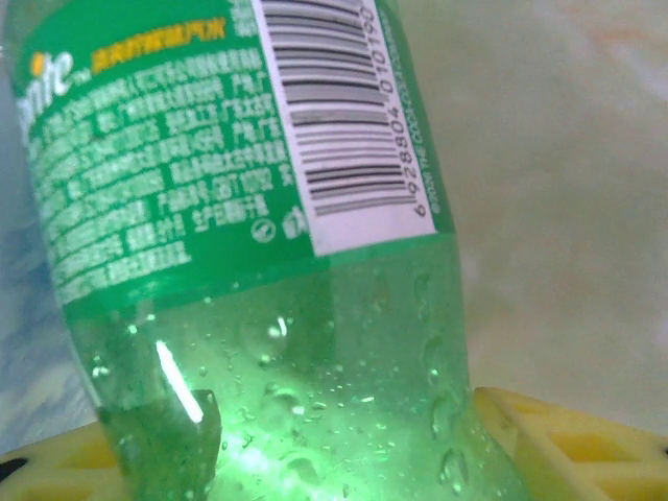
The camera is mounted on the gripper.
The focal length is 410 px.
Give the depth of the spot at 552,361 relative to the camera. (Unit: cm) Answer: 11.0 cm
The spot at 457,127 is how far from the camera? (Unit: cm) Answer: 11.1 cm
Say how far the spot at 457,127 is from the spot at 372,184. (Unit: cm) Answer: 6.0 cm
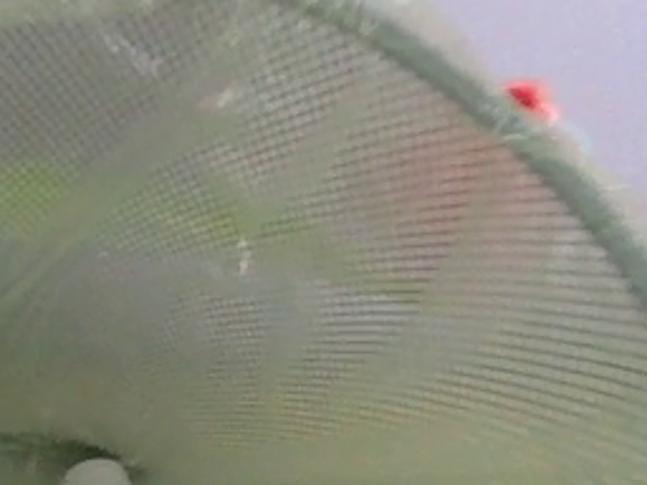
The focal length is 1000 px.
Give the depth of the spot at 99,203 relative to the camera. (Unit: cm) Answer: 29.9 cm
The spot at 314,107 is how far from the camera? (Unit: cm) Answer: 25.9 cm
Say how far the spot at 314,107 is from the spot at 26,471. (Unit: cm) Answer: 25.5 cm
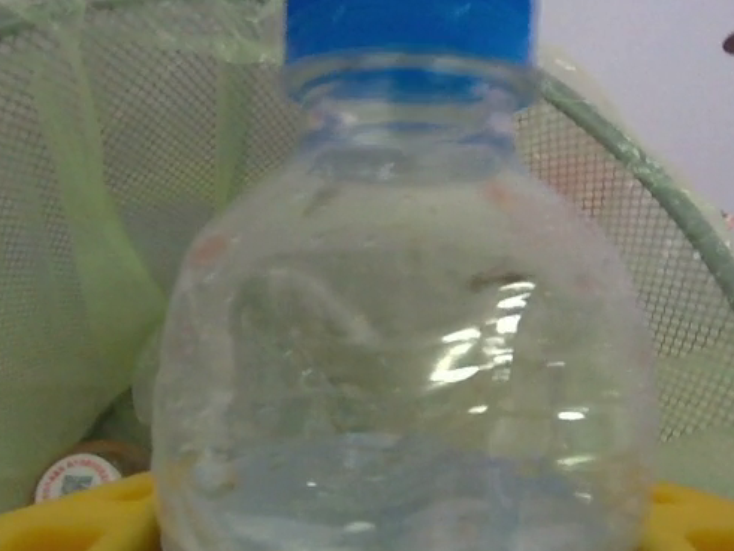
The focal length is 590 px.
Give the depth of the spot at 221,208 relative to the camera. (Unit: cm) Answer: 26.0 cm
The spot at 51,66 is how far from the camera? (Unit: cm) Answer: 16.3 cm
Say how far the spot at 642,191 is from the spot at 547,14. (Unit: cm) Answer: 13.2 cm
